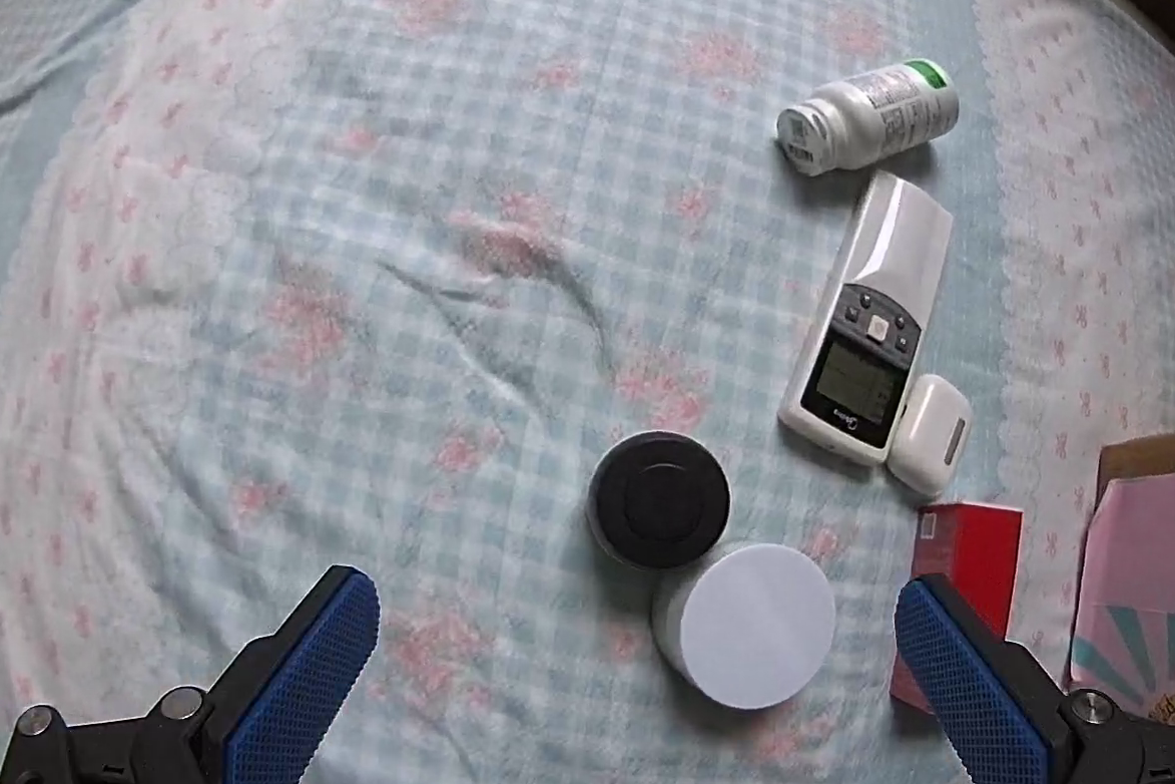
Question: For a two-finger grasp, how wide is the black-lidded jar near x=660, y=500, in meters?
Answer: 0.053 meters

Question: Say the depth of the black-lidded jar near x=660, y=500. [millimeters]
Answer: 226 millimeters

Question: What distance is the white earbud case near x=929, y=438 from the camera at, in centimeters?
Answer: 28.2 centimeters

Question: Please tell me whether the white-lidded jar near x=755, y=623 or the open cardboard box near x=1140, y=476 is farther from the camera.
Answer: the open cardboard box

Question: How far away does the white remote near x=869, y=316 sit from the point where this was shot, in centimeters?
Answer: 28.8 centimeters

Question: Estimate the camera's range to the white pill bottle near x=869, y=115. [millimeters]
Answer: 276 millimeters

